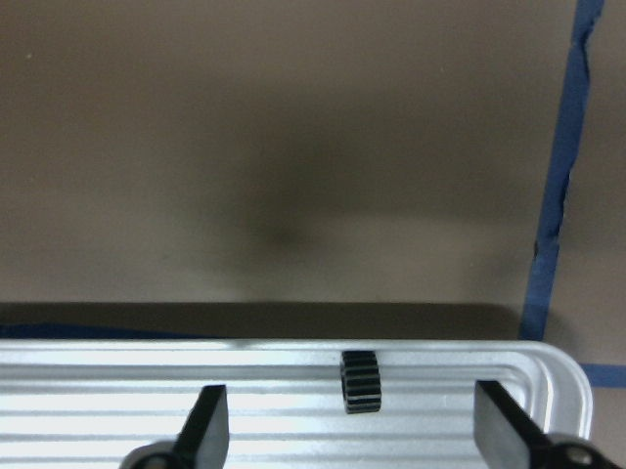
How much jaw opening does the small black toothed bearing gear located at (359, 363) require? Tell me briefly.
Maybe 14 mm.
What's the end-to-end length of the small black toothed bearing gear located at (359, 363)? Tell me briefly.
About 22 mm, I think.
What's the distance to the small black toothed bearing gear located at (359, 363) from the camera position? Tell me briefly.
Roughly 166 mm from the viewpoint.
